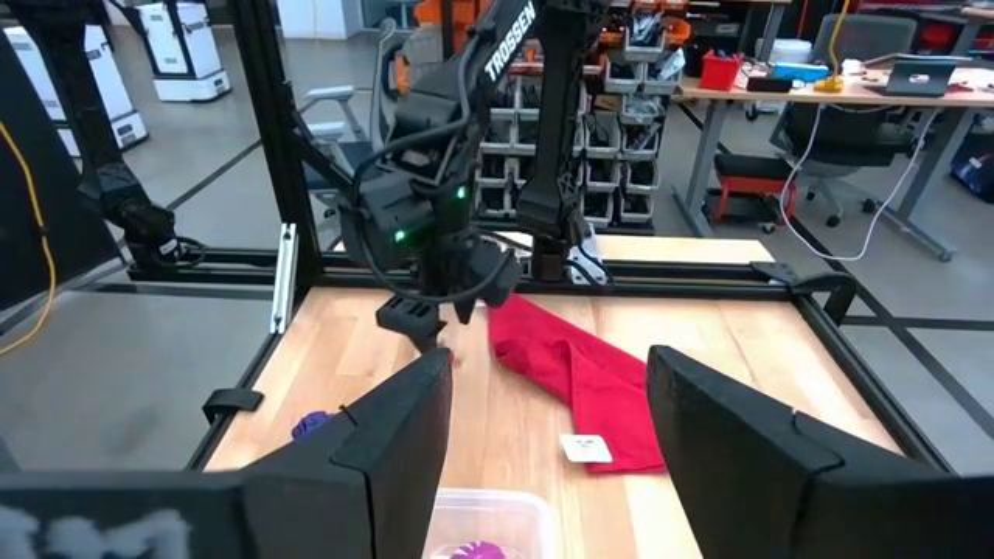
To line the gripper up with the white label at (584, 447), it needs to move 0.076 m to the right.
